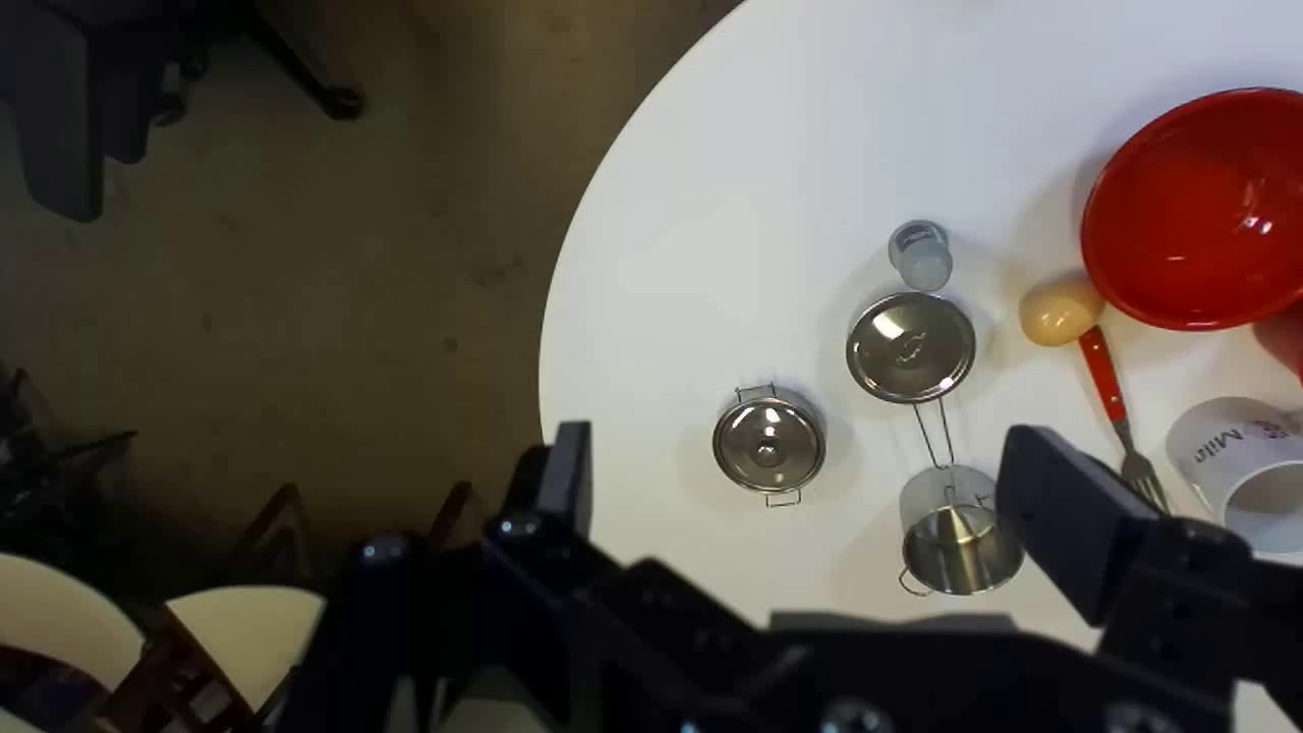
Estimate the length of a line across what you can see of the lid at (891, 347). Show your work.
True size ≈ 9.9 cm
Edge pixels: (846, 347), (974, 347)
Apparent size = 974 - 846 = 128 px
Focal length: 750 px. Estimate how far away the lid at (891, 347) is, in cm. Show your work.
Depth = focal length * true size / apparent size = 750 * 9.9 / 128 = 58.0 cm
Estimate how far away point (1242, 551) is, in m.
0.113
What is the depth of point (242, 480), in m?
2.125
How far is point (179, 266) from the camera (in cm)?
183.6
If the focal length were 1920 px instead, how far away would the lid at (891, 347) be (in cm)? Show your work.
Depth = focal length * true size / apparent size = 1920 * 9.9 / 128 = 148.5 cm
